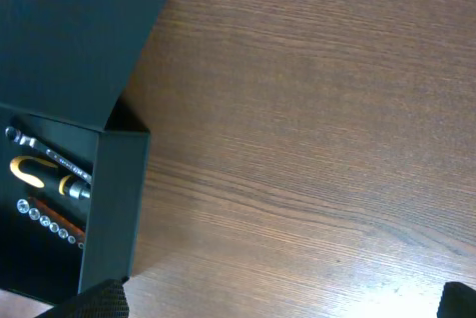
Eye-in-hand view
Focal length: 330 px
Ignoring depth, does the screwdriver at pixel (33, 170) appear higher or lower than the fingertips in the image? Higher.
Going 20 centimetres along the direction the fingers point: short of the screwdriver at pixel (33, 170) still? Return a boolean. True
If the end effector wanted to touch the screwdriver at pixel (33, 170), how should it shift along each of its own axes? 27.7 centimetres left / 6.8 centimetres down / 25.3 centimetres forward.
